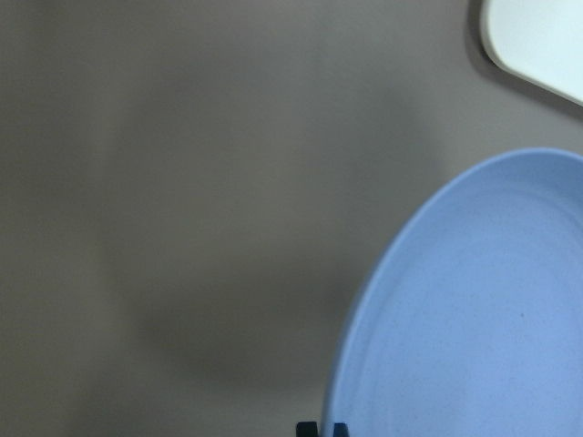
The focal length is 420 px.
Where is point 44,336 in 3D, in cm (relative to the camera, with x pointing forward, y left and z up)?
(21.2, 12.5, -5.8)

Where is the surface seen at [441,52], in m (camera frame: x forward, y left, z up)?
(0.304, -0.107, 0.121)

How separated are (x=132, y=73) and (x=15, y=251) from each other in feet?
0.350

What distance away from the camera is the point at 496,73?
0.327 metres

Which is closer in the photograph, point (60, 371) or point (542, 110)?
point (60, 371)

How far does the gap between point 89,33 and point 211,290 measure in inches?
5.91

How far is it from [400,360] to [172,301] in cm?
12.6

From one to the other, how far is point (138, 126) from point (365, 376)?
0.553 ft

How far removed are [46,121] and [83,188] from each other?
36 millimetres

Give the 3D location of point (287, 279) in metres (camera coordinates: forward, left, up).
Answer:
(0.266, 0.003, -0.036)

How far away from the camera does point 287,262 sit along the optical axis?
0.869 feet

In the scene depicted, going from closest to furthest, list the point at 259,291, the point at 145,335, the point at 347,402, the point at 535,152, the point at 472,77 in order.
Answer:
1. the point at 347,402
2. the point at 535,152
3. the point at 145,335
4. the point at 259,291
5. the point at 472,77

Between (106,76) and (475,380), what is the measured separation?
23.7cm

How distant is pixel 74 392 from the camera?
220 mm

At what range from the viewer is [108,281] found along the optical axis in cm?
22.3

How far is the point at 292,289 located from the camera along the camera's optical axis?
267 mm

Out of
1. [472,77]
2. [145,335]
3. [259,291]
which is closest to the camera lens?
[145,335]

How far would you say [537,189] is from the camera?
0.698 ft

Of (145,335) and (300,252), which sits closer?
(145,335)

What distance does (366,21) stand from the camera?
277mm

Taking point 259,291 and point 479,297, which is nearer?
point 479,297

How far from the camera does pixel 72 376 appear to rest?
0.718 ft

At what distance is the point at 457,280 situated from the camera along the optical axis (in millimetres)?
204
